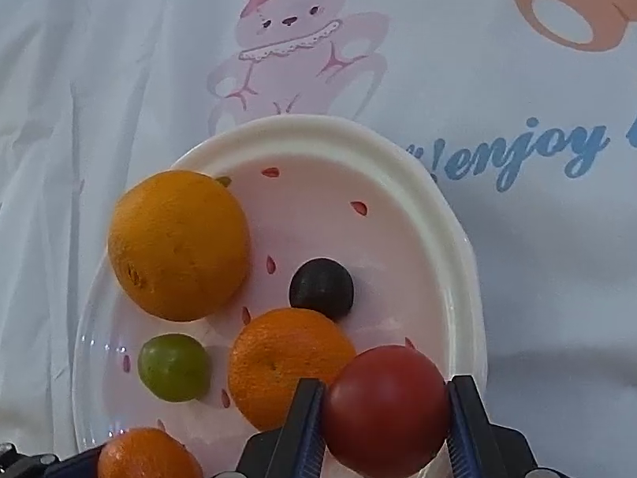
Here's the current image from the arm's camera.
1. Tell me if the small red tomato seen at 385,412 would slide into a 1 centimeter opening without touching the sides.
no
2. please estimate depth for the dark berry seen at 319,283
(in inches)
about 6.8 inches
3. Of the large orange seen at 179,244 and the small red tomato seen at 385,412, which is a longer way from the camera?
the large orange
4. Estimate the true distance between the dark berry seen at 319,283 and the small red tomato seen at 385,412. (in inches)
about 3.1 inches
